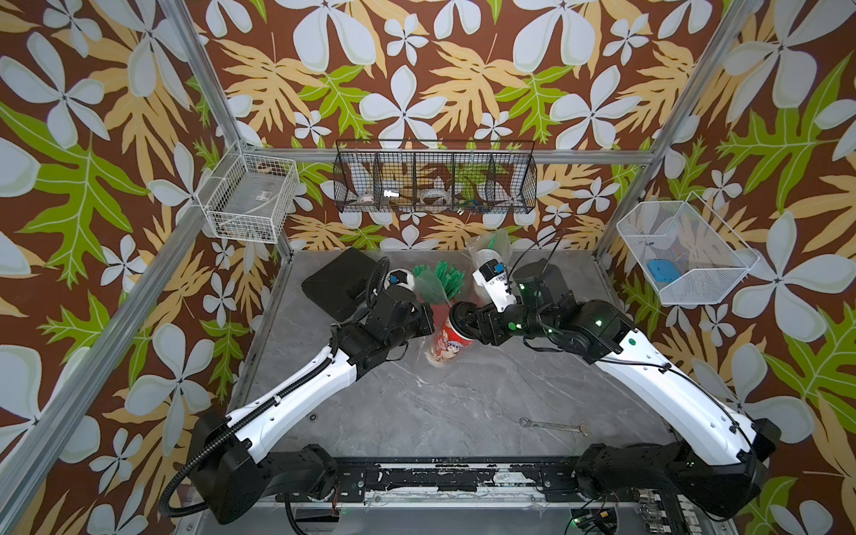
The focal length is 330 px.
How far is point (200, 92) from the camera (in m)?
0.80
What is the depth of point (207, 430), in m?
0.41
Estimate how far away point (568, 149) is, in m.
0.95
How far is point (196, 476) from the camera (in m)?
0.43
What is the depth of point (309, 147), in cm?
94.6
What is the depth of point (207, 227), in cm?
79.6
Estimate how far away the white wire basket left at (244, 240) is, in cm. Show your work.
Opposite edges: (214, 237), (275, 244)
Actual span ~ 14.6 cm
Apparent span = sqrt((275 - 214)**2 + (244 - 237)**2) = 61 px
Depth = focal length * actual span / apparent span = 330 * 14.6 / 61 = 79.0 cm
